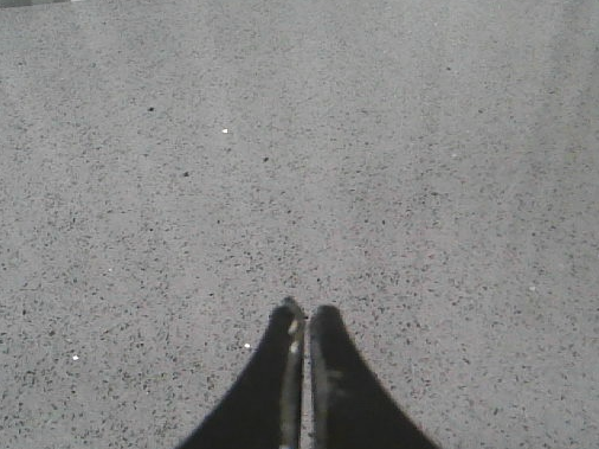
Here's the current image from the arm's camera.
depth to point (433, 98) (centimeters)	46
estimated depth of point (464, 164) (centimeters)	41
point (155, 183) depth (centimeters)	42
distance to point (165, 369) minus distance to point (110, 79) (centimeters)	-19
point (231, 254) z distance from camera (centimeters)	37
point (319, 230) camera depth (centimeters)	38
